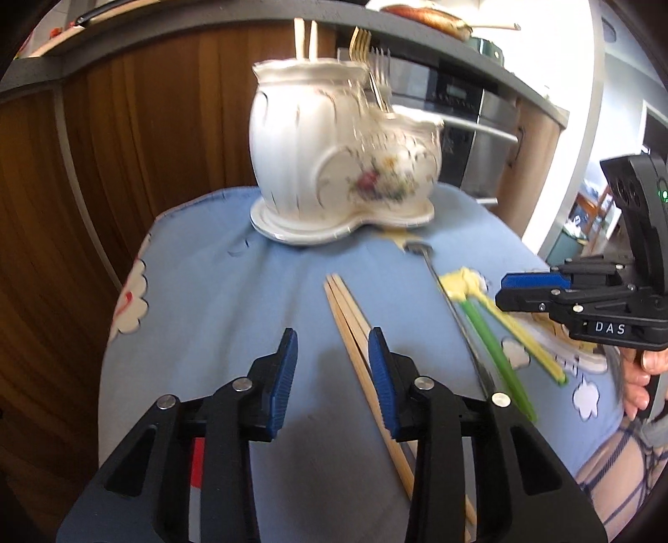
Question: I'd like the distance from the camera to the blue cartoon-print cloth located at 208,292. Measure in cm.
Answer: ~16.8 cm

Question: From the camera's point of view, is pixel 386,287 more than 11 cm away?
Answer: yes

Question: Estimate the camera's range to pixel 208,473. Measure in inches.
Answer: ~1.6 in

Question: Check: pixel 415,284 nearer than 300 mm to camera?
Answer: yes

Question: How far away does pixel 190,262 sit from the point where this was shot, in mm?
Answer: ~188 mm

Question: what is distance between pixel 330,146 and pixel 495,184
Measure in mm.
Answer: ~764 mm

